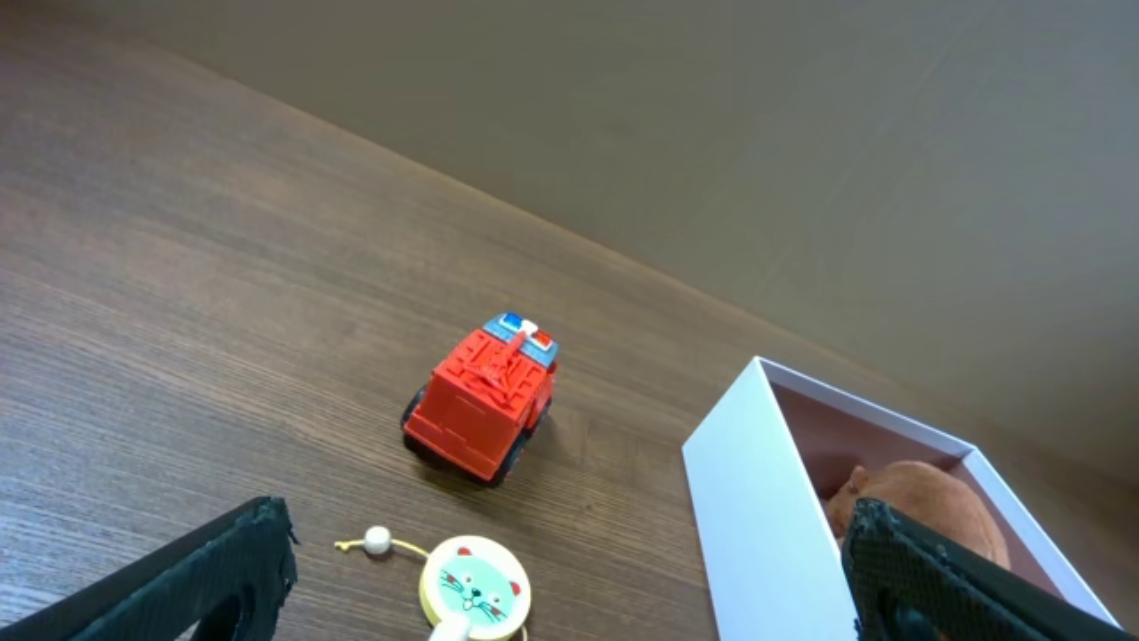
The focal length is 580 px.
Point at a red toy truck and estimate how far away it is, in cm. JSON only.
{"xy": [476, 410], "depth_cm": 27.0}
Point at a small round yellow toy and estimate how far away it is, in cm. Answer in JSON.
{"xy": [472, 579], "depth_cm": 25.7}
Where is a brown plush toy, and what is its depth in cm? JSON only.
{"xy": [922, 492], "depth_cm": 34.5}
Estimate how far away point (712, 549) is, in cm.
32.9
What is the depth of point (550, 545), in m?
0.299
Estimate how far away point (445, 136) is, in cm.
57.8
